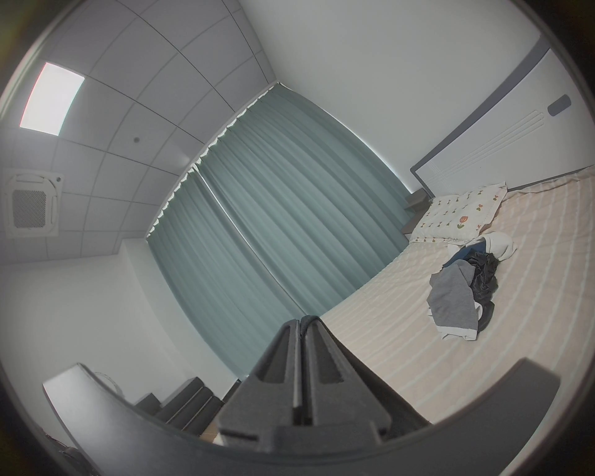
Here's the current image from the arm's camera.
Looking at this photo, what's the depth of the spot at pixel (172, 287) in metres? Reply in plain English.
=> Looks like 2.1 meters.
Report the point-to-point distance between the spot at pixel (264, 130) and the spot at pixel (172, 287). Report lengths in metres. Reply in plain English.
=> It comes to 2.7 meters.
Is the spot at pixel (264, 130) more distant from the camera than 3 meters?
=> no
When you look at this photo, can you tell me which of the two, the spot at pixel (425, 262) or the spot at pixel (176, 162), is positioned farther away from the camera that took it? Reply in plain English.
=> The spot at pixel (176, 162) sits farther back.
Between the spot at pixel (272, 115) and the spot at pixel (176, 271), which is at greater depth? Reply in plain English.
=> Probably the spot at pixel (176, 271).
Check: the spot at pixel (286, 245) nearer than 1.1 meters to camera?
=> no
